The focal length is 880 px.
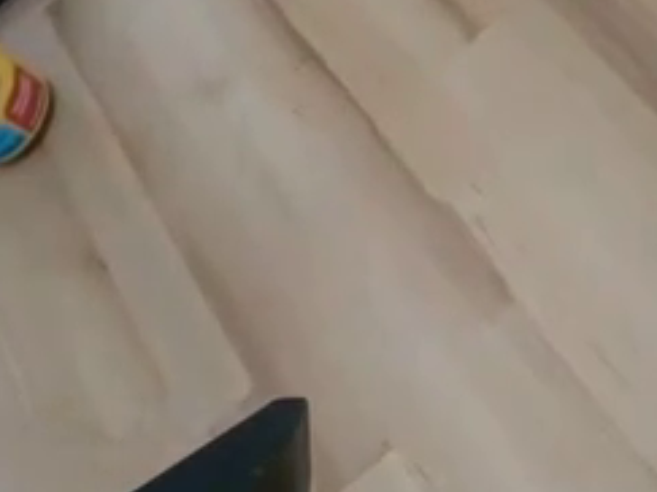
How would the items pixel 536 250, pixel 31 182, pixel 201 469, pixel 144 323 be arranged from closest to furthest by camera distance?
pixel 201 469
pixel 536 250
pixel 144 323
pixel 31 182

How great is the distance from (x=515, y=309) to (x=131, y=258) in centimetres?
25.3

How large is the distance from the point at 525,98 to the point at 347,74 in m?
0.116

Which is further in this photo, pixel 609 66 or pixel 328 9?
pixel 328 9

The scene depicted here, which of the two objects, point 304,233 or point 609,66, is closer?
point 609,66

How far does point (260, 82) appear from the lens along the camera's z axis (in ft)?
1.817

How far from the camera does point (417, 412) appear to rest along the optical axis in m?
0.426

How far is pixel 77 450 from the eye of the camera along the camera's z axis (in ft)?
1.717

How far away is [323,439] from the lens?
44.6 cm

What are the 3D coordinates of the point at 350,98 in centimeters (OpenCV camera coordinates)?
(1.4, -8.6, 51.6)

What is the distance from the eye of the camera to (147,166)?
1.893ft

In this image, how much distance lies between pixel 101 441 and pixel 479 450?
23.2 cm

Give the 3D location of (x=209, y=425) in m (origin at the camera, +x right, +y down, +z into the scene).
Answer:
(-0.064, 0.099, 0.483)

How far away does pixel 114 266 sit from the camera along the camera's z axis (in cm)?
56.1

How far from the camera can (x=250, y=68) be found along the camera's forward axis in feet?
1.846

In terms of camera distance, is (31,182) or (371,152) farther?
(31,182)

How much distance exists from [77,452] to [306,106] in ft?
0.803

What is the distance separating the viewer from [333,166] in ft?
1.653

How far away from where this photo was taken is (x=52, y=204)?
0.609 m

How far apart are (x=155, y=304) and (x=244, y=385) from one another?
0.087 meters

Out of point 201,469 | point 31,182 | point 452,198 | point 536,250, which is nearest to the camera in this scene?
point 201,469

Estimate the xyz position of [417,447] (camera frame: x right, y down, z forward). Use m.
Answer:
(0.044, 0.098, 0.420)

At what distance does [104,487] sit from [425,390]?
20.2 centimetres
